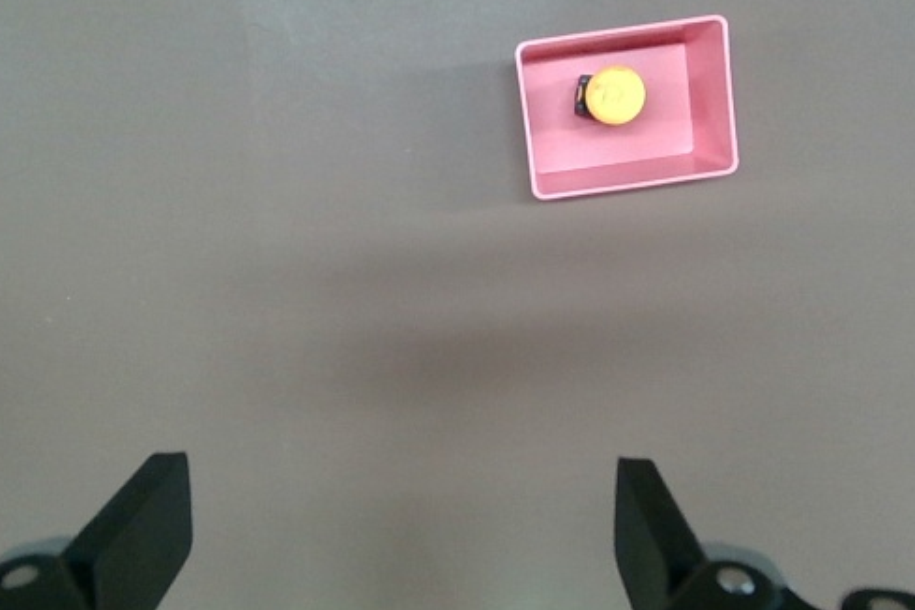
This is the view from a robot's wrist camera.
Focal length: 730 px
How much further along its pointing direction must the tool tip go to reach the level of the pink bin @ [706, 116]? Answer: Roughly 39.1 cm.
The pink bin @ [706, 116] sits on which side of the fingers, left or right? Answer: From what I can see, right.
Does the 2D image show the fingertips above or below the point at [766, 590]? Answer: The fingertips appear above the point at [766, 590] in the 2D image.
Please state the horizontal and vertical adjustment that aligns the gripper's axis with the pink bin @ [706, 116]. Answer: Move 20.2 cm right and 8.7 cm up.
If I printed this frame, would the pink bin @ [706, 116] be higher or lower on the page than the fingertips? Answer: The pink bin @ [706, 116] is higher in the frame.
